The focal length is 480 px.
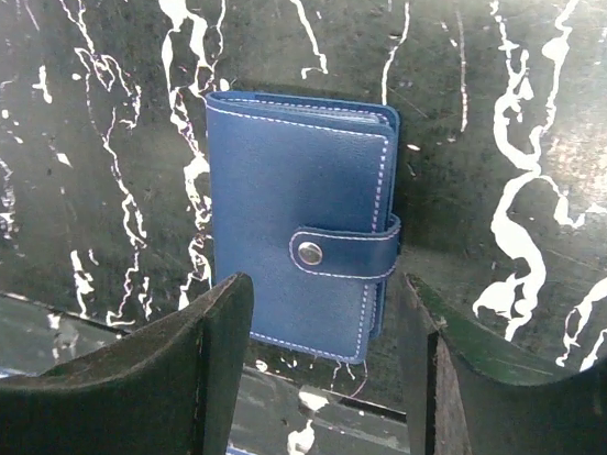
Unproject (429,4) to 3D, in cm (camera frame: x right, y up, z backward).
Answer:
(4.2, 7.5, -15.7)

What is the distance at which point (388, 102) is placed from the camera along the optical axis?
175 millimetres

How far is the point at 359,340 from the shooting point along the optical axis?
196 mm

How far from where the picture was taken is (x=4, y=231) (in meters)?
0.277

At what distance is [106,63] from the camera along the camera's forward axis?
0.210 metres

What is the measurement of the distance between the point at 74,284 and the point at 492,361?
255 millimetres

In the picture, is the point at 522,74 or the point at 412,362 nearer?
the point at 412,362

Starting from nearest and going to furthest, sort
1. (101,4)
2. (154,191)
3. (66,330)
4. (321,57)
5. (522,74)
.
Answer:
(522,74)
(321,57)
(101,4)
(154,191)
(66,330)

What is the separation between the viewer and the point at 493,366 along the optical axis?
7.2cm

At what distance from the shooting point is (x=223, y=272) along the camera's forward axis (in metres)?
0.207

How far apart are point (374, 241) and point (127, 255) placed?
0.141 meters

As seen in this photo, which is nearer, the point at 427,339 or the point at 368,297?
the point at 427,339

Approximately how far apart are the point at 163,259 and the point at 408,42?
0.514 feet

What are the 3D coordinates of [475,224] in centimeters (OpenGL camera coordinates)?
(6.8, 0.1, -18.2)

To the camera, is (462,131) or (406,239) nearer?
(462,131)

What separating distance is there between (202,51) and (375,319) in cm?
13.0

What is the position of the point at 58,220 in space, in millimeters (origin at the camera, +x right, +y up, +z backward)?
(-127, 4, -259)

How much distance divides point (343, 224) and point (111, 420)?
0.416ft

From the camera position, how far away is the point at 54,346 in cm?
31.2

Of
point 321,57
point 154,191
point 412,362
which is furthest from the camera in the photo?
point 154,191

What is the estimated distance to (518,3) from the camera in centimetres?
14.7

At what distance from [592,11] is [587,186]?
5.8 cm

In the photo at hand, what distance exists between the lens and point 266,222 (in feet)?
0.618
